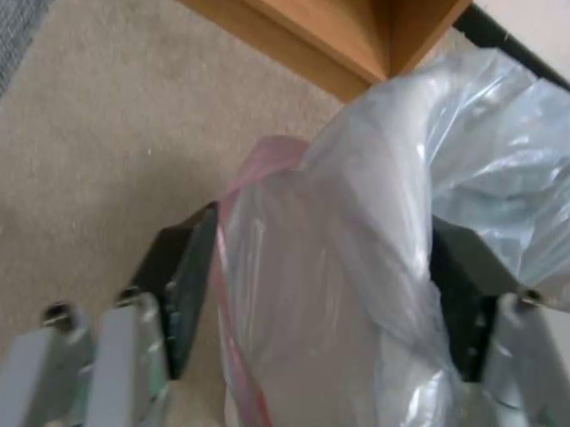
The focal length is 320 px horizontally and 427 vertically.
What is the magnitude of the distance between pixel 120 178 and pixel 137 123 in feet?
0.18

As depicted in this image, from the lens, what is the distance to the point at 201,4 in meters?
0.42

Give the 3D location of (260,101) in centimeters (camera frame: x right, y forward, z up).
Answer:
(-3.3, 43.3, 11.5)

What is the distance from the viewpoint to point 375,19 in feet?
1.56

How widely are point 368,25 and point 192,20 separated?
9.74 inches

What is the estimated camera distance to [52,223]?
0.938ft

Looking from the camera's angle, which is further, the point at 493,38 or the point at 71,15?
the point at 493,38

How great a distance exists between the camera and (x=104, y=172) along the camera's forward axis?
1.050 ft

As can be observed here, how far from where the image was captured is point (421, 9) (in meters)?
0.43

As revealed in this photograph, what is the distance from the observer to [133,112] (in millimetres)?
353

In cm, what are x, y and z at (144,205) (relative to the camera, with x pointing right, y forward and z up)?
(-14.5, 32.7, 0.6)

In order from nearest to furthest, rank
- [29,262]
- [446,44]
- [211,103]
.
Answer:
[29,262] → [211,103] → [446,44]

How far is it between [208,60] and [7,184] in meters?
0.24

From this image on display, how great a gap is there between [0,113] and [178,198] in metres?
0.17

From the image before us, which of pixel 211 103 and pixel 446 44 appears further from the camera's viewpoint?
pixel 446 44

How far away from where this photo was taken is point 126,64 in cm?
36.7

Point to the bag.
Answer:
[357, 242]

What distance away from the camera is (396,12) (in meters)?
0.48
